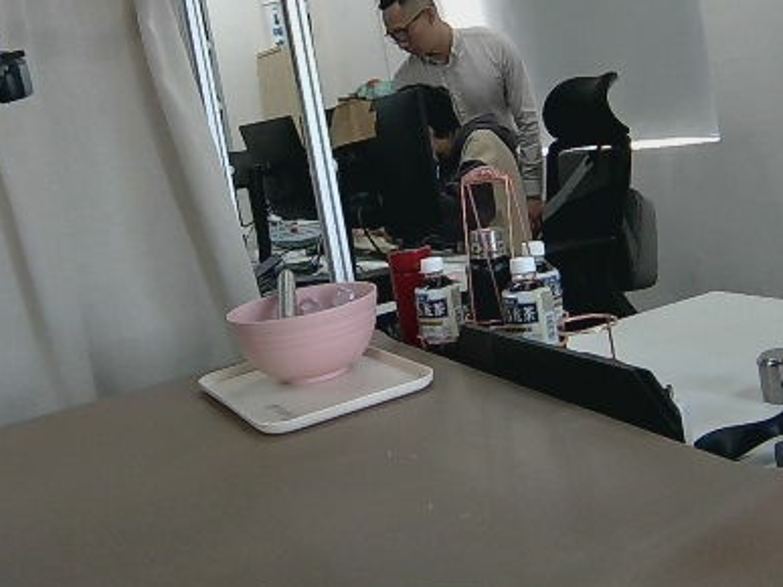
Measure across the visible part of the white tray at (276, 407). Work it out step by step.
Real size ≈ 26.4 cm
Opposite edges: (224, 402), (432, 376)
Apparent size = √((432 - 224)² + (402 - 376)²) = 210 px
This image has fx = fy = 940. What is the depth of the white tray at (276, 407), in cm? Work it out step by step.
Distance from the camera = focal length × real size / apparent size = 940 × 26.4 / 210 = 118.2 cm
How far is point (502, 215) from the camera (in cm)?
131.3
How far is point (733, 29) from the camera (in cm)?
313.8
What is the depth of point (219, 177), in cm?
190.2
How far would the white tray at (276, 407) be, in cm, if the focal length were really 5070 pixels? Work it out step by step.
Distance from the camera = focal length × real size / apparent size = 5070 × 26.4 / 210 = 637.4 cm
